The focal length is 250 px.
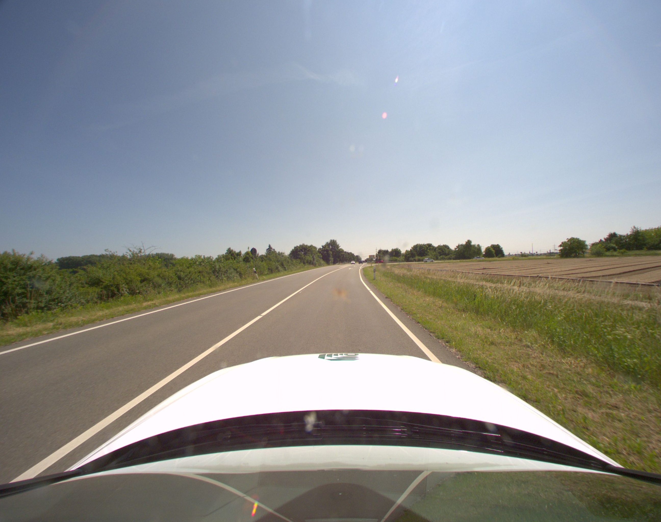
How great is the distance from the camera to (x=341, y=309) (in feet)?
25.6

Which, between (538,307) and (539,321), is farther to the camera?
(538,307)

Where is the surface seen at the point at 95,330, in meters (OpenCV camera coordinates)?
(-5.37, 1.58, 5.54)

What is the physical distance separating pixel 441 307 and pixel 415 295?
2.62 meters

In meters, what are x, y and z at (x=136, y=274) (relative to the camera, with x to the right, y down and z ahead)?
(-9.43, 0.72, 11.75)

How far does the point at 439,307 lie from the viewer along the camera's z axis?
819 cm

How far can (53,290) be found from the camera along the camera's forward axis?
8.66 metres

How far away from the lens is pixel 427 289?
37.0 ft

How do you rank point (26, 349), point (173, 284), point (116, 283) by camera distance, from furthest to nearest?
point (173, 284)
point (116, 283)
point (26, 349)

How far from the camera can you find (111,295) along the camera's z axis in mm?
10528

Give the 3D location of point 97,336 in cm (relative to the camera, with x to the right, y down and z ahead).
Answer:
(-502, 159, 521)

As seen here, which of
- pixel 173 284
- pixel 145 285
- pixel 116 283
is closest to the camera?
pixel 116 283

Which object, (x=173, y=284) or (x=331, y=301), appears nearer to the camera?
(x=331, y=301)

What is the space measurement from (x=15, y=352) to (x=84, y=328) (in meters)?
1.72

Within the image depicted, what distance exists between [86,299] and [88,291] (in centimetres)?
111

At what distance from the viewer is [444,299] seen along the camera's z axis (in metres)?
9.46

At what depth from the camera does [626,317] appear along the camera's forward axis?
4323 mm

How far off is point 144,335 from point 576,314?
871 centimetres

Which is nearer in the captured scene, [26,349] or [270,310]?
[26,349]

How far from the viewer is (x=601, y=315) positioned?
444cm

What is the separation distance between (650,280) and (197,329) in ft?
67.3

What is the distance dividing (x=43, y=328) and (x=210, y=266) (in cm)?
1411

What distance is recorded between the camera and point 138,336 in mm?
5115
